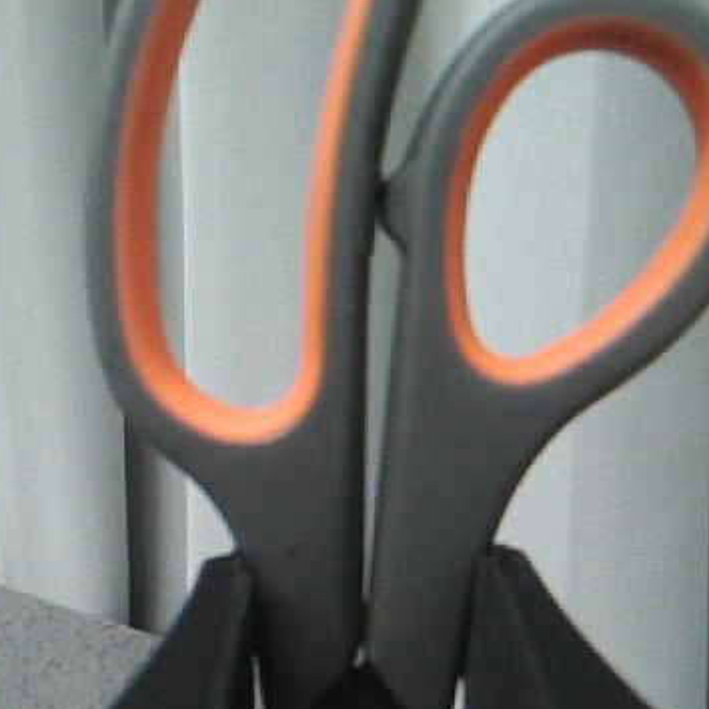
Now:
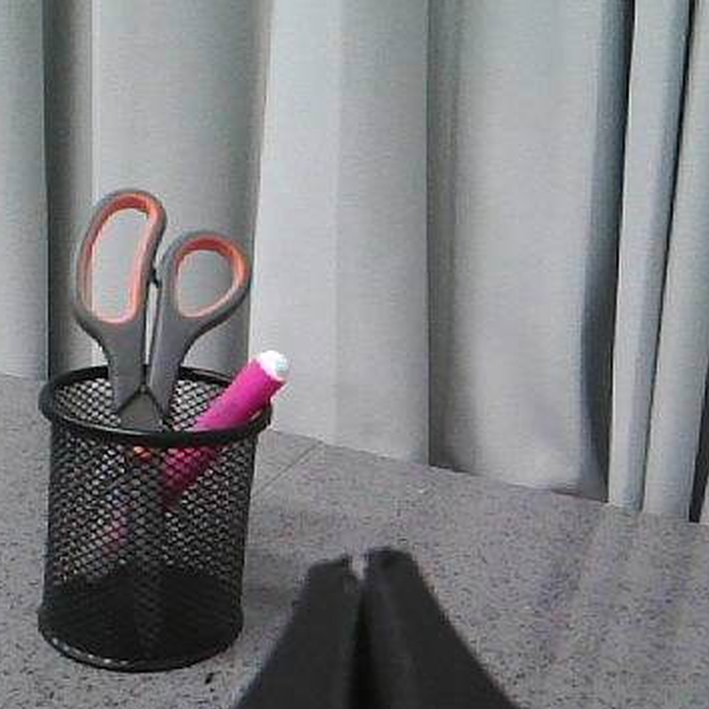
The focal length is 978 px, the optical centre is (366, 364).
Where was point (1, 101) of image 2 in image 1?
[51, 248]
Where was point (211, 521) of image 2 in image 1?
out of view
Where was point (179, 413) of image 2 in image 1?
out of view
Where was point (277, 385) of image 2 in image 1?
out of view
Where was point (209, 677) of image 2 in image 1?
out of view
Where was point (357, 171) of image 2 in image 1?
hidden
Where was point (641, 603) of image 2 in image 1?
out of view
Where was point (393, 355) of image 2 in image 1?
[650, 657]
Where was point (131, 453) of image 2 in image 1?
out of view
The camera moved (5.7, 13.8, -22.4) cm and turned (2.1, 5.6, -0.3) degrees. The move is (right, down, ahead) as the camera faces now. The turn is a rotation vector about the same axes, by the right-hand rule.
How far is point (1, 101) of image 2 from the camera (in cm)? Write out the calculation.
In image 1: (51, 248)
Lens distortion: small
Without the rotation = (51, 248) rotated by (-2.1, -5.6, 0.3) degrees = (-56, 279)
Parallax in y = 279 − 101 = 178 px
Pixels from centre = 279 − 364 = -85 px
Depth = (focal length × move down − pixels from centre × move ahead) / parallax = (978 × 13.8 − (-85) × (-22.4)) / 178 = (13496.4 − 1904) / 178 = 11592.4 / 178 = 65.1 cm
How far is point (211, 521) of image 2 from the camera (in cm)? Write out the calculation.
In image 1: out of view, so can't triangulate
Depth ≈ 37.7 cm
